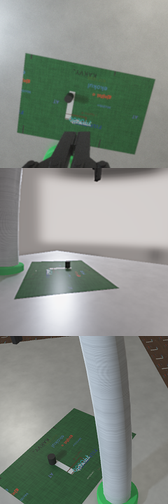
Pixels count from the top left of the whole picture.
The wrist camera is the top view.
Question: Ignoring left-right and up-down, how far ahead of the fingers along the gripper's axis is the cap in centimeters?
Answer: 26.8

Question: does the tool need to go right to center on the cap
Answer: no

